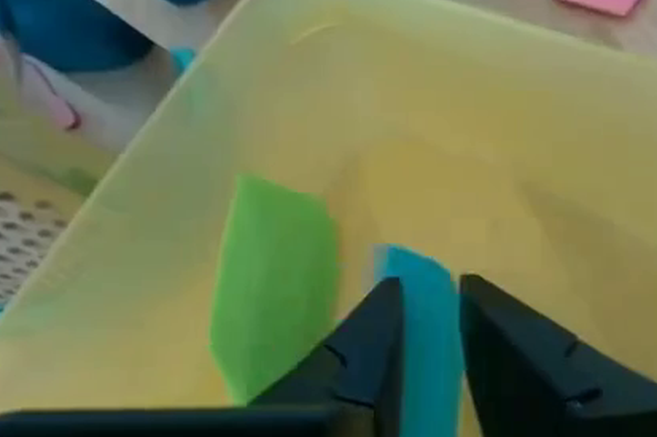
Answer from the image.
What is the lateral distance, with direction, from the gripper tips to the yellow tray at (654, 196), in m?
0.066 metres to the right.

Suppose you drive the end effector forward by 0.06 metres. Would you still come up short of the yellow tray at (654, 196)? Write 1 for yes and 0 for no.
0

